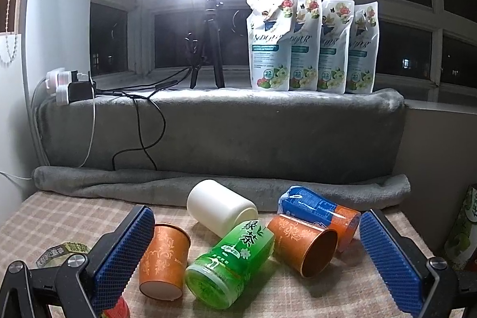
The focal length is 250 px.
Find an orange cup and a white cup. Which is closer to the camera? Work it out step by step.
Orange cup: at (163, 261), depth ≈ 24.8 cm
White cup: at (221, 212), depth ≈ 33.7 cm
Compare the depths: 24.8 < 33.7
Closer: orange cup
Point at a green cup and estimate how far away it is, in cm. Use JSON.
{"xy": [232, 265], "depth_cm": 24.5}
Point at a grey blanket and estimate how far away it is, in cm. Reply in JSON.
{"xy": [221, 133], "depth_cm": 44.5}
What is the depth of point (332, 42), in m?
0.507
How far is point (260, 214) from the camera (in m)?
0.426
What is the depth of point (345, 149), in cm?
44.8
